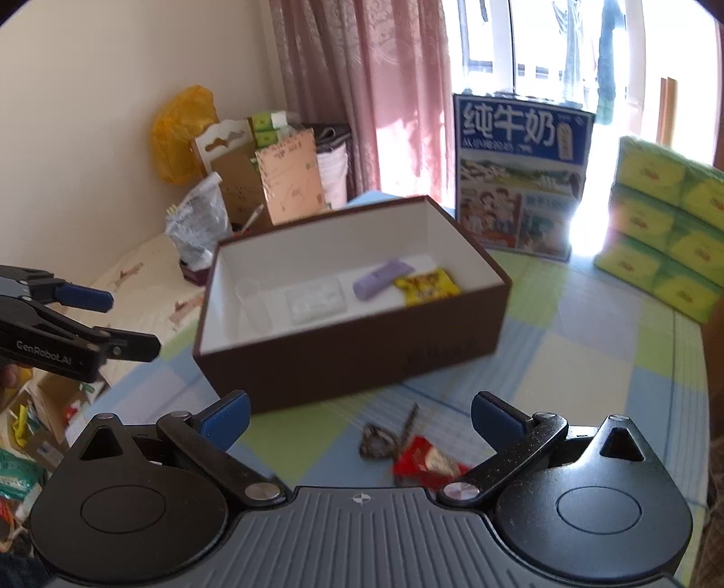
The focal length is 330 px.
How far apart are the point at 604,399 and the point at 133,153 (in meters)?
1.87

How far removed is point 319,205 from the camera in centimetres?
150.5

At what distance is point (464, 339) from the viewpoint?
36.4cm

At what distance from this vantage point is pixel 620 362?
0.35 meters

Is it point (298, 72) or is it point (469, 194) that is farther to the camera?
point (298, 72)

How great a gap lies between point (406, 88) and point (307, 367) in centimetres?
147.9

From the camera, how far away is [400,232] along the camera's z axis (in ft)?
1.75

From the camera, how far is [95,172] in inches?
44.35

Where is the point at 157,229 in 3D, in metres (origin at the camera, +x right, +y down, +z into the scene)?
(-1.041, -0.434, 1.514)

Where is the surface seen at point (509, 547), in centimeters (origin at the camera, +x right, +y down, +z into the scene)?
(2.5, 3.8, 4.1)

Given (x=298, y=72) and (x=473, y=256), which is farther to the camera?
(x=298, y=72)

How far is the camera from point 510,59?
104.7 centimetres

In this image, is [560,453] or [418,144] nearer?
[560,453]

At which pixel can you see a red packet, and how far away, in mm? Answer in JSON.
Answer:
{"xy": [423, 464], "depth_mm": 286}

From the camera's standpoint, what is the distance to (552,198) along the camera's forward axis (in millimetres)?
458

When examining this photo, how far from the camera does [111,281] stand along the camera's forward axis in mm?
1261

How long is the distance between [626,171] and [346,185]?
149.5 centimetres

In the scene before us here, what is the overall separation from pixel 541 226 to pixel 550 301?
0.14 metres
